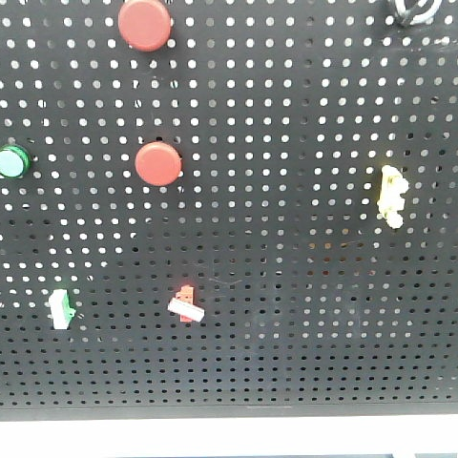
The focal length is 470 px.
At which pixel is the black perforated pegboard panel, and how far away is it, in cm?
(156, 208), 44.0 cm
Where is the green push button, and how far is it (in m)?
(10, 161), 0.406 m
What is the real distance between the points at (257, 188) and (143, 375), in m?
0.258
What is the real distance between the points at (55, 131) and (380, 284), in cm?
34.5
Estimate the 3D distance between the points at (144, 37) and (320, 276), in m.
0.275
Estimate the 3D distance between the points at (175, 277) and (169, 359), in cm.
10.9
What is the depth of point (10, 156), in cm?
40.4
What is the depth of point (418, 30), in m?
0.381
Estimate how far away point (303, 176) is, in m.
0.431
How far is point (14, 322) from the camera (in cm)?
49.8
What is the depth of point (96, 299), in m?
0.483
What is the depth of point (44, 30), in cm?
37.1
